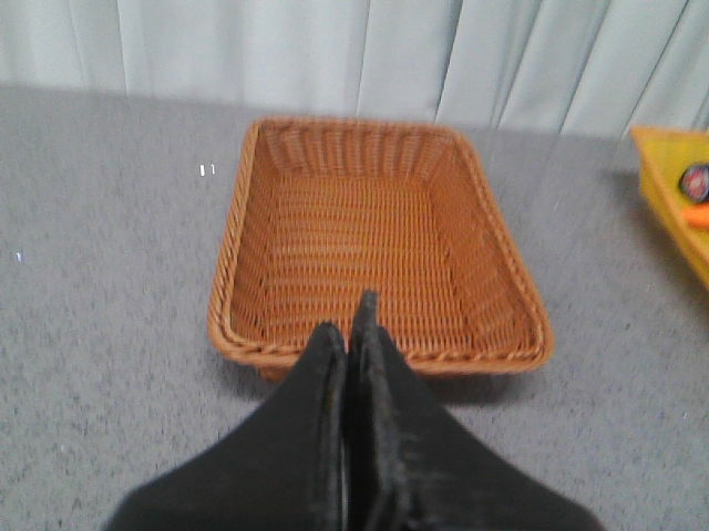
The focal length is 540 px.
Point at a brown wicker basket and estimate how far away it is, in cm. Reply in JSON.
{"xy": [348, 207], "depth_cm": 57.4}
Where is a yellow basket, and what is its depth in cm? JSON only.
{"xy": [668, 149], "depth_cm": 66.1}
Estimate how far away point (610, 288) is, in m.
0.54
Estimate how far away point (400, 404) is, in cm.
8.4
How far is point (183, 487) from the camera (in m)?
0.06
